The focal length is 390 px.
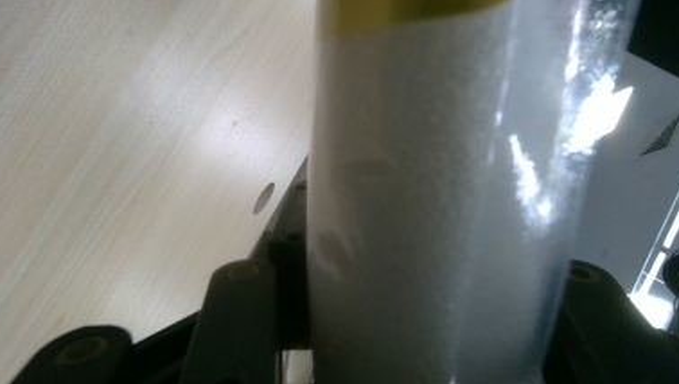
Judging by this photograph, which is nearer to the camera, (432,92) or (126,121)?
(432,92)

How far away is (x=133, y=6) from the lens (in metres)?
0.183

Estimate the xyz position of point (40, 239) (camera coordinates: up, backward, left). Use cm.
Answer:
(-2.4, -19.9, 14.9)

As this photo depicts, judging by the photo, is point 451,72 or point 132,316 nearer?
point 451,72

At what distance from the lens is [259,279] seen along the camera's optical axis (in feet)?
0.241

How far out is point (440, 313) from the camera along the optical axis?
60 mm

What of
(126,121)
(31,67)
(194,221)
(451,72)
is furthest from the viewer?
(194,221)

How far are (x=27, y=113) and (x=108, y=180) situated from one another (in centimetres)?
6.5

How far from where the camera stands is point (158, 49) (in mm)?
211

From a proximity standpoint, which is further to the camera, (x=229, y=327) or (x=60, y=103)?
(x=60, y=103)

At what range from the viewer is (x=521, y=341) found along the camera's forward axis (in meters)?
0.064

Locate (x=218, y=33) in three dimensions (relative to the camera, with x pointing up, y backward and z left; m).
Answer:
(0.101, -0.248, 0.077)

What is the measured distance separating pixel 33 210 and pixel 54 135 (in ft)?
0.126

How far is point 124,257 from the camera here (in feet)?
0.907

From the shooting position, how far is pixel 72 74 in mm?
171

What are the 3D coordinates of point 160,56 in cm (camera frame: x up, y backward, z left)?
(7.4, -21.4, 9.8)

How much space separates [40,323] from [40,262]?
4.9cm

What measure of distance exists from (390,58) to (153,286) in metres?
0.338

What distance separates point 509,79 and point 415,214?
0.072 ft

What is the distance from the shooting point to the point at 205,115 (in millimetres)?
280

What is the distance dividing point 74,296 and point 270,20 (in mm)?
230

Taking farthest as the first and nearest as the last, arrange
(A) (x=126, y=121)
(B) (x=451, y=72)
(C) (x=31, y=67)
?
(A) (x=126, y=121), (C) (x=31, y=67), (B) (x=451, y=72)

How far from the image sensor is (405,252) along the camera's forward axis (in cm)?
5.8
